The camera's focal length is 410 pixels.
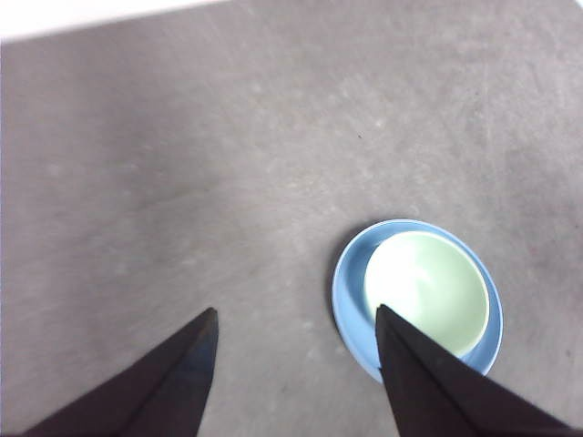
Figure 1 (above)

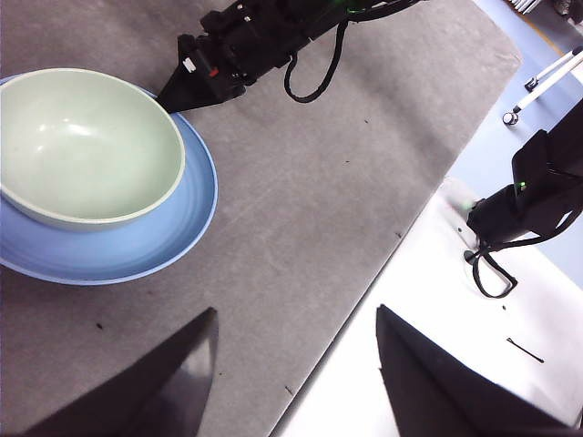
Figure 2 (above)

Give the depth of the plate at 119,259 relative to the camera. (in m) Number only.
0.306

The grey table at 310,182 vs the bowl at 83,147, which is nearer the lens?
bowl

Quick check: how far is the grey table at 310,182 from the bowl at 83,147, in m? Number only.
0.224

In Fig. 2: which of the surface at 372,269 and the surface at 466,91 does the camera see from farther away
surface at 466,91

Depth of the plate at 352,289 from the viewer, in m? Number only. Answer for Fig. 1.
0.472

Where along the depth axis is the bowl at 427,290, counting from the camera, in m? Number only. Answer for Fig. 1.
0.491

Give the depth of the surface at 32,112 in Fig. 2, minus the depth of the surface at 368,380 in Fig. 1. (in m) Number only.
-0.137

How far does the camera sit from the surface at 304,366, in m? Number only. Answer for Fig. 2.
0.364

